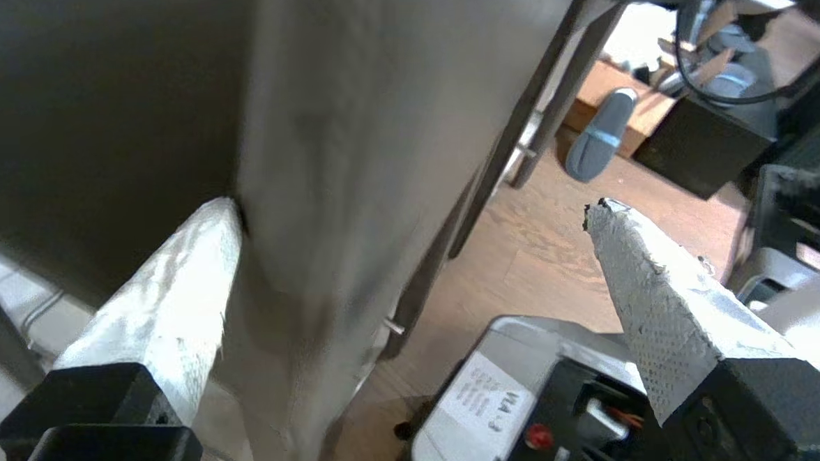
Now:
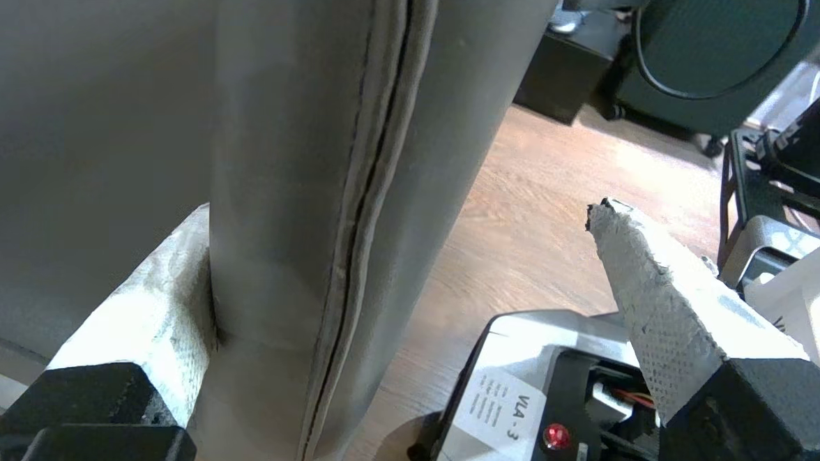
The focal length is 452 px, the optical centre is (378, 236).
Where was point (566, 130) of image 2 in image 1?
[703, 206]
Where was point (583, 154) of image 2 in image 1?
[716, 233]
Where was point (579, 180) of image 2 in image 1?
[715, 264]
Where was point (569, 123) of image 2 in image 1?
[707, 199]
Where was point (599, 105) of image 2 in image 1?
[742, 184]
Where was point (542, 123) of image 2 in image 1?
[679, 195]
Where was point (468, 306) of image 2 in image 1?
hidden
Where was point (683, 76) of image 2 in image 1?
out of view
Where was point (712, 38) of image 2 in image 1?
out of view
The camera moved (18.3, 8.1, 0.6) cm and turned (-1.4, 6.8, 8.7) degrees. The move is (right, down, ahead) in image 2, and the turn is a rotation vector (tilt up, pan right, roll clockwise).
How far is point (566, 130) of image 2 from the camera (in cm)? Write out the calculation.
In image 1: (703, 206)
Lens distortion: small
With the camera's turn undone = (703, 206) rotated by (1.4, -6.8, -8.7) degrees = (620, 156)
Disparity in x = 620 - 566 = 54 px
Pixels from centre = 620 - 378 = 242 px
Depth = (focal length * move right - pixels from centre * move ahead) / disparity = (452 * 18.3 - 242 * 0.6) / 54 = (8271.6 - 145.2) / 54 = 8126.4 / 54 = 150.5 cm
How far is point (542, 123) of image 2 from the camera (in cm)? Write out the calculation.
In image 1: (679, 195)
Lens distortion: small
With the camera's turn undone = (679, 195) rotated by (1.4, -6.8, -8.7) degrees = (598, 149)
Disparity in x = 598 - 542 = 56 px
Pixels from centre = 598 - 378 = 220 px
Depth = (focal length * move right - pixels from centre * move ahead) / disparity = (452 * 18.3 - 220 * 0.6) / 56 = (8271.6 - 132) / 56 = 8139.6 / 56 = 145.3 cm
